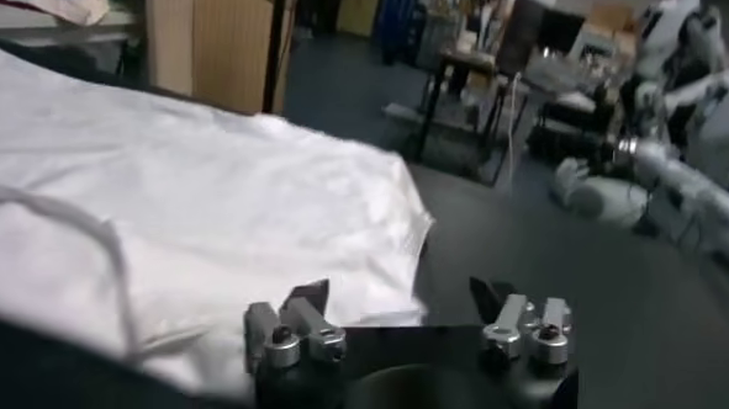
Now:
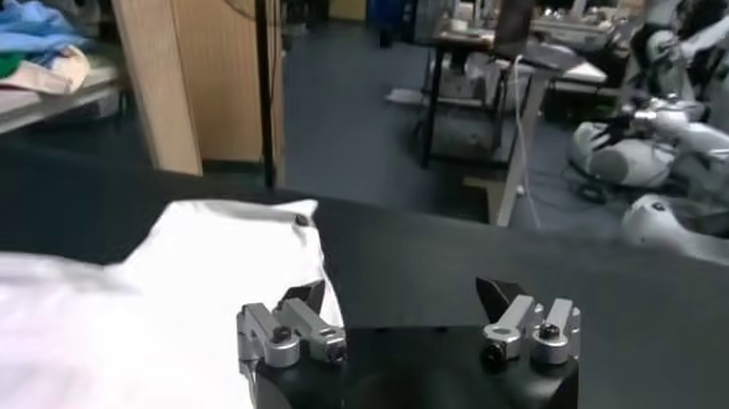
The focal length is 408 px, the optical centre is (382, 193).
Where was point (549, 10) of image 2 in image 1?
[547, 52]
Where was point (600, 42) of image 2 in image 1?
[590, 89]
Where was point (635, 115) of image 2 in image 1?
[619, 145]
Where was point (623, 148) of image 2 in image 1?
[601, 185]
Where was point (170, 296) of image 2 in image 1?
[184, 178]
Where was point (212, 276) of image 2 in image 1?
[224, 172]
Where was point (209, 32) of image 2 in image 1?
[223, 10]
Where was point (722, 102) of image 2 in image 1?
[696, 149]
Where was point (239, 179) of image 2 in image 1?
hidden
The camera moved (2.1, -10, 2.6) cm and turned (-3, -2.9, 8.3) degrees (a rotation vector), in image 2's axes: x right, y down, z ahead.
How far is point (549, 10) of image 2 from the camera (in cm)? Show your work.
Same point in image 1: (547, 52)
Lens distortion: small
Corrected for the turn = (547, 52) rotated by (3, 2.9, -8.3) degrees = (551, -1)
Disparity in y = -1 - 10 = -11 px
Pixels from centre = -1 - 193 = -194 px
Depth = (focal length * move down - pixels from centre * move ahead) / disparity = (408 * (-10) - (-194) * 2.6) / (-11) = (-4080 - (-504.4)) / (-11) = -3575.6 / (-11) = 325.1 cm
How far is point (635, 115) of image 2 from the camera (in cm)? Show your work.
Same point in image 1: (619, 145)
Lens distortion: small
Corrected for the turn = (619, 145) rotated by (3, 2.9, -8.3) degrees = (638, 85)
Disparity in y = 85 - 115 = -30 px
Pixels from centre = 85 - 193 = -108 px
Depth = (focal length * move down - pixels from centre * move ahead) / disparity = (408 * (-10) - (-108) * 2.6) / (-30) = (-4080 - (-280.8)) / (-30) = -3799.2 / (-30) = 126.6 cm
